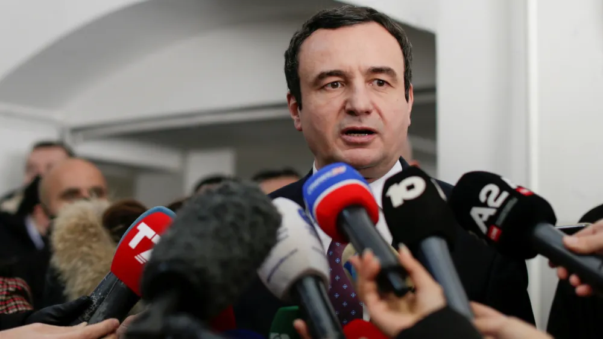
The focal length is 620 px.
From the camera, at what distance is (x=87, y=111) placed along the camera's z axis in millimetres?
3357

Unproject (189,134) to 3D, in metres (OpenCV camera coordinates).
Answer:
(-0.70, -0.22, 3.88)

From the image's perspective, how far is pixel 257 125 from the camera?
3486 millimetres

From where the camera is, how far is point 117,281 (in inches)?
32.3

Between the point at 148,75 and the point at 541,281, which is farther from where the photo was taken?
the point at 148,75

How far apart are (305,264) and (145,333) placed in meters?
0.23

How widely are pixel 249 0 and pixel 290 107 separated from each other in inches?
62.4

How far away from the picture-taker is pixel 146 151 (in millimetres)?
4078

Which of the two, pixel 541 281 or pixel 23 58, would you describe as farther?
pixel 23 58

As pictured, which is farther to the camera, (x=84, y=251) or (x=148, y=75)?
(x=148, y=75)

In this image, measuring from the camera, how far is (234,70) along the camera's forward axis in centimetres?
289

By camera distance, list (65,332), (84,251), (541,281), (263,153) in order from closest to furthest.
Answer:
(65,332), (84,251), (541,281), (263,153)

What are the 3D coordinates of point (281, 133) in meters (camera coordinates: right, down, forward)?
(-0.12, -0.22, 3.88)

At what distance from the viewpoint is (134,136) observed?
3.83m

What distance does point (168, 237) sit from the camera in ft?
1.81

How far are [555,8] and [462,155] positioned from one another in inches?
17.6

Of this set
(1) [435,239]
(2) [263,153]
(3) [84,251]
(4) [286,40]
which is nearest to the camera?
(1) [435,239]

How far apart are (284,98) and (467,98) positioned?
3.81ft

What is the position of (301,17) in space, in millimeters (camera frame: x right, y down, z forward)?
(1, -641, 2617)

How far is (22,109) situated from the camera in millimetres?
3211

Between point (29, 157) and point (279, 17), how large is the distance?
1.27 m

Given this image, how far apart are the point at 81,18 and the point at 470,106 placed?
181 cm

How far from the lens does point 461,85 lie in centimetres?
176
